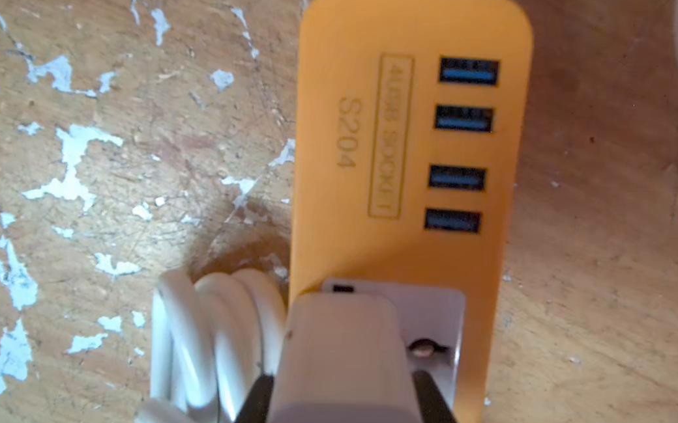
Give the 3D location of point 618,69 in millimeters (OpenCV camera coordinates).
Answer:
(79, -37, 118)

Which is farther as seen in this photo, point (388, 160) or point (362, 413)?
point (388, 160)

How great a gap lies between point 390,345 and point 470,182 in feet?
0.120

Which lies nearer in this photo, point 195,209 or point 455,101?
point 455,101

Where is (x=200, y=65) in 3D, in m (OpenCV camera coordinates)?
(-0.039, -0.039, 0.120)

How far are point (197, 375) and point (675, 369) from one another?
0.149 meters

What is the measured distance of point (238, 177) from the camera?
0.430ft

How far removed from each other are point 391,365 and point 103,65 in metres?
0.107

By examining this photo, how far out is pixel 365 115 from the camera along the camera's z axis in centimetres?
9.4

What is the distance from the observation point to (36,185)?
133 mm

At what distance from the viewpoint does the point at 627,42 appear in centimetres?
11.6

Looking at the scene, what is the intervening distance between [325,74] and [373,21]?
0.048 feet

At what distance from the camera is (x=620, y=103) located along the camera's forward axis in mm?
121

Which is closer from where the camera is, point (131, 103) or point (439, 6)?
point (439, 6)

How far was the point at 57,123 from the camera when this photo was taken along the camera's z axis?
0.127 m

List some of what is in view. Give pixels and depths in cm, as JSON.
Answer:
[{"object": "orange socket strip", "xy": [407, 144], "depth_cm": 9.5}, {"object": "white plug", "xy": [343, 354], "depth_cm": 8.3}]

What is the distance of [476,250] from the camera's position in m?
0.101

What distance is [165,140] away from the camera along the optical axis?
0.128 meters
